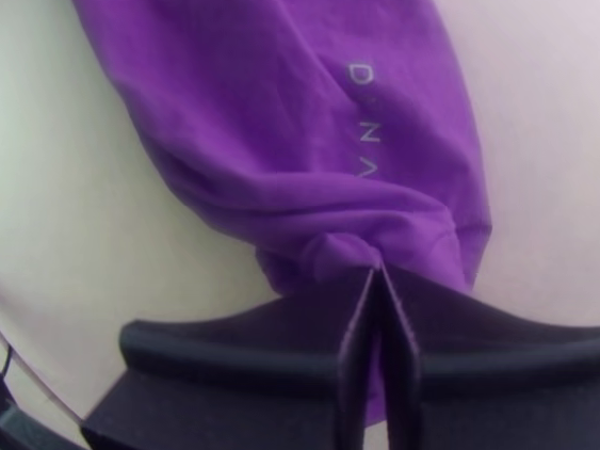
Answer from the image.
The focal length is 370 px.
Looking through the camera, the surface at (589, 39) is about 16 cm away.
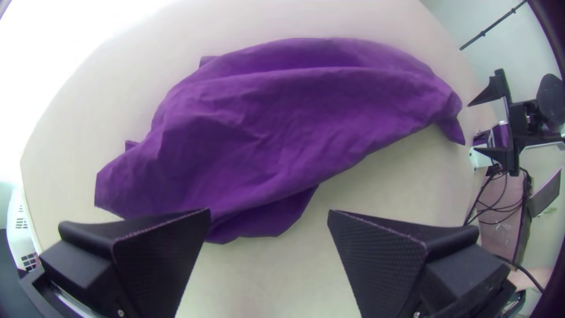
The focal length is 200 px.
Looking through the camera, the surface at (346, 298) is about 24 cm away.
